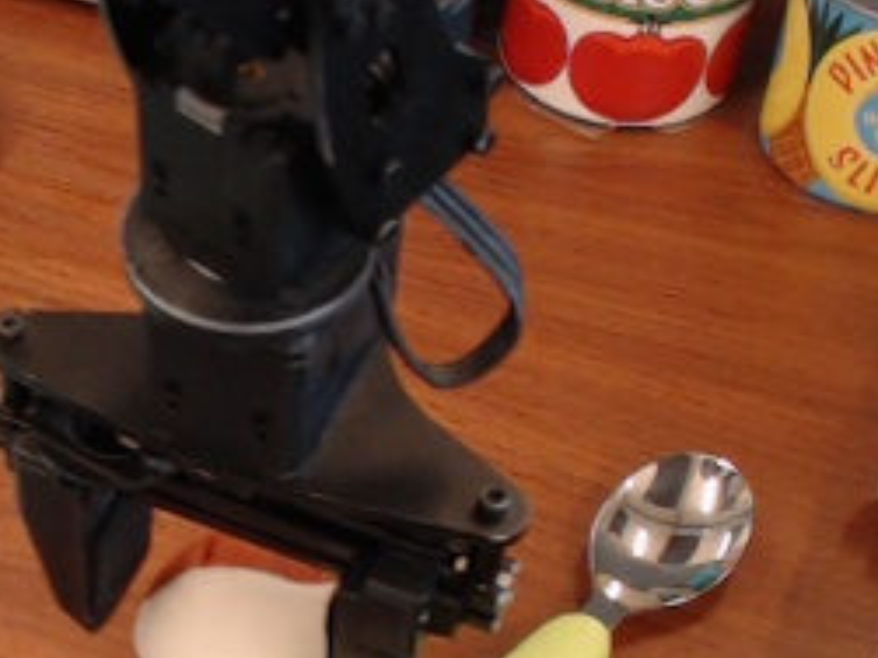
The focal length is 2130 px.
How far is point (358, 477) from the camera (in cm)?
35.5
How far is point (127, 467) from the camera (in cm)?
38.2
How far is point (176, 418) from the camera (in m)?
0.35
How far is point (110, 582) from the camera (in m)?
0.41
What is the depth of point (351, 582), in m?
0.36
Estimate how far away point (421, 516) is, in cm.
35.0
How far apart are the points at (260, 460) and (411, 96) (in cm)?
7.6
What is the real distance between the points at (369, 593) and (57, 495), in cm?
6.0
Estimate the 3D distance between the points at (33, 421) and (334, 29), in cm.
13.1
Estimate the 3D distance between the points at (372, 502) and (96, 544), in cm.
6.7
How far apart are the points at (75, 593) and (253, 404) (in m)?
0.08
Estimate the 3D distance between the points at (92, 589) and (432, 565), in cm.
7.5
